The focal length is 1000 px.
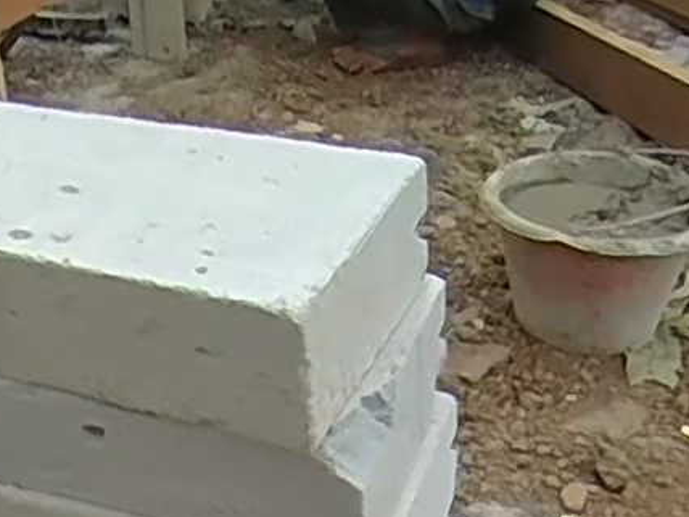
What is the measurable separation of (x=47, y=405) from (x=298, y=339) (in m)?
0.216

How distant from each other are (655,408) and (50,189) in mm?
848

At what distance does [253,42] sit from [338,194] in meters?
2.057

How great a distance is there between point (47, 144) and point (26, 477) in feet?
0.786

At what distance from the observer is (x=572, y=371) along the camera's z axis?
1302 mm

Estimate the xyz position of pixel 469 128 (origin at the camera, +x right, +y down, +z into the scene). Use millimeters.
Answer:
(266, -278, 2135)

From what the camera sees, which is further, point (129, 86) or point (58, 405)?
point (129, 86)

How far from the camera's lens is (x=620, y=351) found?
1.325m

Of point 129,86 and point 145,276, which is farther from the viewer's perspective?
point 129,86

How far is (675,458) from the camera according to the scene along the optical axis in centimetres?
115.2

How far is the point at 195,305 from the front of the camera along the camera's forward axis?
1.804 feet

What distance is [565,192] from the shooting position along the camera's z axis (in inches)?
54.34

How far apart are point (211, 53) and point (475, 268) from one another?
52.10 inches

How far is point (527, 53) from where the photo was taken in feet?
7.845

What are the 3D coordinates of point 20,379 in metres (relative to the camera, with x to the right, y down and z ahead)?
(-0.213, 0.079, 0.651)

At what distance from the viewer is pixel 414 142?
2.098 meters

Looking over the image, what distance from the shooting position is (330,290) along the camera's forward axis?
0.556m

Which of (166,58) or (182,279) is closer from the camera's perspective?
(182,279)

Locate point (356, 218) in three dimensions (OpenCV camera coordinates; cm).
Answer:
(0.7, -2.4, 60.5)

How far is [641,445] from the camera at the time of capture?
117.0 centimetres

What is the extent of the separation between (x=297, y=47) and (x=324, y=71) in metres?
0.191

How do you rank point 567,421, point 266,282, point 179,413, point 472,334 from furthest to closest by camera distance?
point 472,334
point 567,421
point 179,413
point 266,282

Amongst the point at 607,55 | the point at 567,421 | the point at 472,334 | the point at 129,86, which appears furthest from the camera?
the point at 129,86
